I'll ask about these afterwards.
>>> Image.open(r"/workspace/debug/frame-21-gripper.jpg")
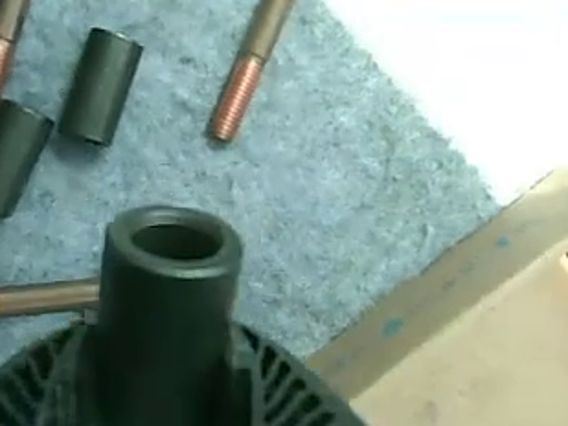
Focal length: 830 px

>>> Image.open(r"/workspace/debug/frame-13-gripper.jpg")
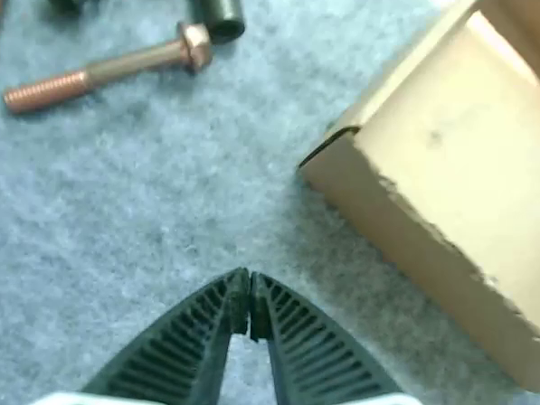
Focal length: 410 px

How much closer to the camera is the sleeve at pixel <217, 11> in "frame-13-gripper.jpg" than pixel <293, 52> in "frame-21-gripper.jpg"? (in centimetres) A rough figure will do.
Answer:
12
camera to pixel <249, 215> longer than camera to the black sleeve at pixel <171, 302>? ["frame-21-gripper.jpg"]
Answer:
Yes
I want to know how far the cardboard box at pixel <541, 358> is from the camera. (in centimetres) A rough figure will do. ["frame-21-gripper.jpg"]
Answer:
30
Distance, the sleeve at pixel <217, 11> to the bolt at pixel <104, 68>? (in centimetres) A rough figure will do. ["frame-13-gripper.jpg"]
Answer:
5
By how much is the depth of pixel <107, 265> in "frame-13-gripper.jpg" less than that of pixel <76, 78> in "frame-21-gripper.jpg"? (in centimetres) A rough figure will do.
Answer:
10
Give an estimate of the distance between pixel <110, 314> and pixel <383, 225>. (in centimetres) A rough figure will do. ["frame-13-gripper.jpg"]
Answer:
10
